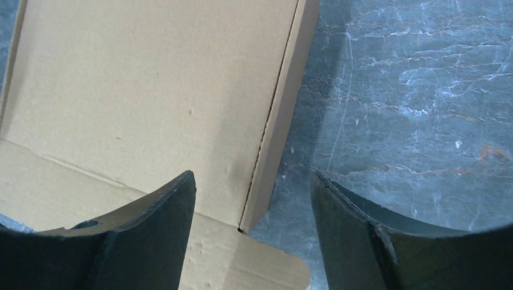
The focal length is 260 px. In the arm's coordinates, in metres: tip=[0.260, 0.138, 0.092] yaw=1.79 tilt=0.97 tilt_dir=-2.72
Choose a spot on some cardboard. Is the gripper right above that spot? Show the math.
Cardboard: at (152, 84)
Going straight down, the gripper lands at: (263, 173)
Offset right in the picture ~ -0.087 m
Offset up in the picture ~ 0.066 m
Picture right, in the arm's axes = (cos(yaw), sin(yaw)) = (cos(1.79), sin(1.79)) = (-0.217, 0.976)
Picture up, in the arm's axes = (-sin(yaw), cos(yaw)) = (-0.976, -0.217)
Move = offset right * picture right + offset up * picture up = -0.087 * (-0.217, 0.976) + 0.066 * (-0.976, -0.217) = (-0.046, -0.099) m
New position = tip + move = (0.260, 0.138) + (-0.046, -0.099) = (0.214, 0.039) m
Length of the move = sqrt((-0.046)**2 + (-0.099)**2) = 0.109 m
Lined up (within 0.02 m)? 0.109 >= 0.02, so no
